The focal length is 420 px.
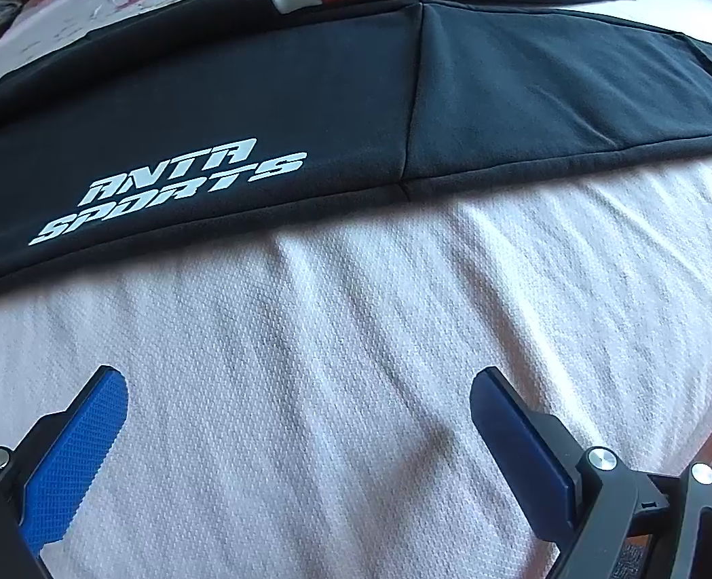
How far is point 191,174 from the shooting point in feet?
0.59

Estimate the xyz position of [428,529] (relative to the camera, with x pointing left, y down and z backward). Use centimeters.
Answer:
(-2.4, 7.1, -10.9)

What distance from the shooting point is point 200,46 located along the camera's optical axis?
0.853ft

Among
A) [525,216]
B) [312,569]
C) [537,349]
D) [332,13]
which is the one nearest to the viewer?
[312,569]

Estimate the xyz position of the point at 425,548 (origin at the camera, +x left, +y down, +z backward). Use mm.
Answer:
(-23, 77, -107)

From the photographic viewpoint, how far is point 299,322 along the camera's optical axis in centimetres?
14.4

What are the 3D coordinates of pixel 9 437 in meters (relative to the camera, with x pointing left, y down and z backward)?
(0.138, 0.066, -0.120)

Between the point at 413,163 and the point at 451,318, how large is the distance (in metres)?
0.06

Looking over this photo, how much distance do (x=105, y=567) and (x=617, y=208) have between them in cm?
24.7

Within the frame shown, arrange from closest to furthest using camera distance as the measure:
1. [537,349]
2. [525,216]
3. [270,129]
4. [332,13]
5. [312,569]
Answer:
[312,569], [537,349], [525,216], [270,129], [332,13]

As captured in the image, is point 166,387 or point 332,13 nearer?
point 166,387

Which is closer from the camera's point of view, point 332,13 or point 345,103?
point 345,103

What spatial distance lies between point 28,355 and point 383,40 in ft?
0.88

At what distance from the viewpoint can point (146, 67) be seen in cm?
25.5

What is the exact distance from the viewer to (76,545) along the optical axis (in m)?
0.10

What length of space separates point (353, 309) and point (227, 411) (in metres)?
0.06

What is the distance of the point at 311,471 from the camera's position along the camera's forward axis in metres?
0.12

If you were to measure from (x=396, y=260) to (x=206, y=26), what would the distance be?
238 millimetres

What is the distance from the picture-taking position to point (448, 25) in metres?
0.24

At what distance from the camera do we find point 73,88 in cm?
24.9

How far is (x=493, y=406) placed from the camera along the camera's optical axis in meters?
0.10

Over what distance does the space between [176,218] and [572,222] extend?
16.7 cm

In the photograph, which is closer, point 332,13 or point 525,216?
point 525,216
